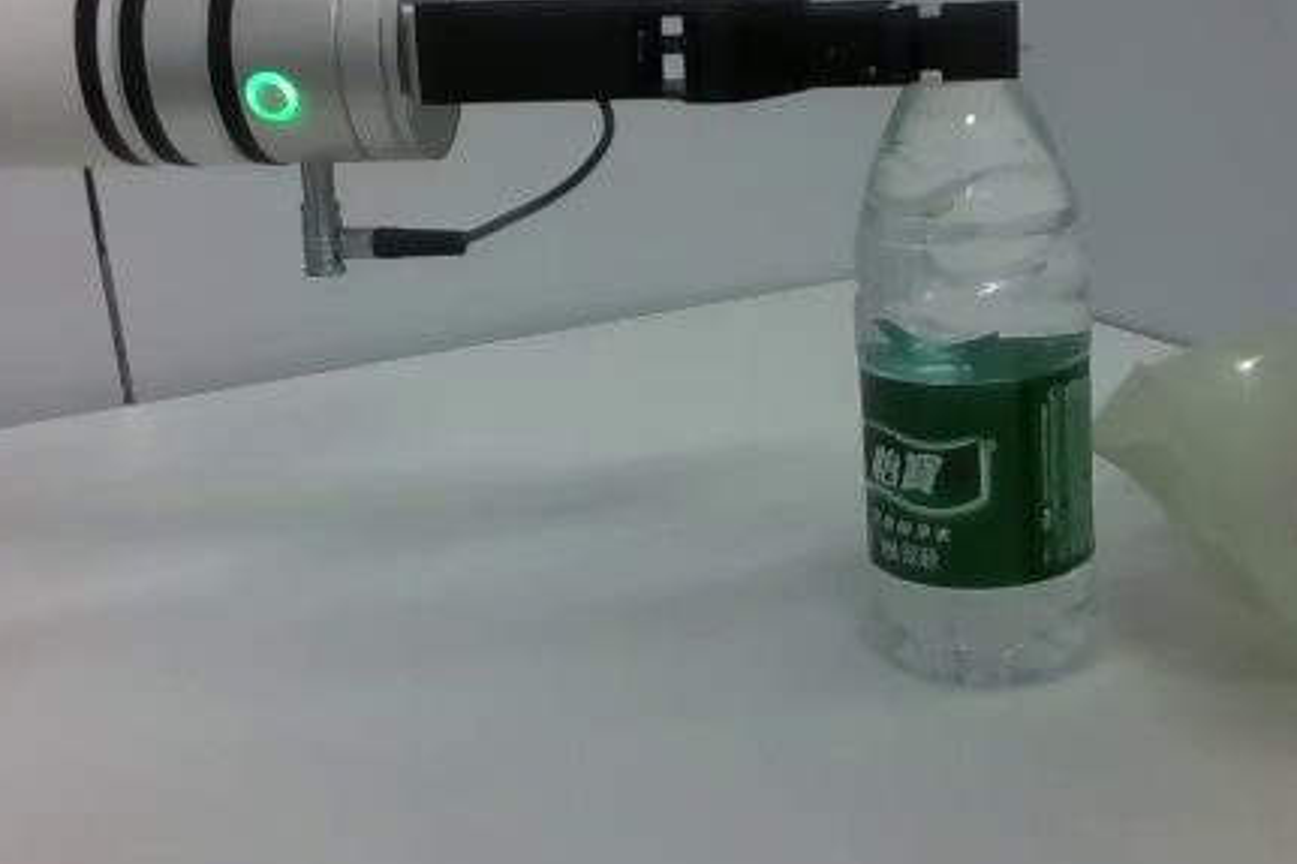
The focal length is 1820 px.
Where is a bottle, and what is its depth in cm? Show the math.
Pixel: (970, 275)
Edges: (967, 81), (980, 683)
Apparent span = √((980 - 967)² + (683 - 81)²) = 602 px
Physical span ≈ 15.2 cm
Distance = focal length · physical span / apparent span = 1820 · 15.2 / 602 = 46.0 cm
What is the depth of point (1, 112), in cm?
48.1
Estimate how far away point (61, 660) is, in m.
0.530
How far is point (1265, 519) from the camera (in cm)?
52.2
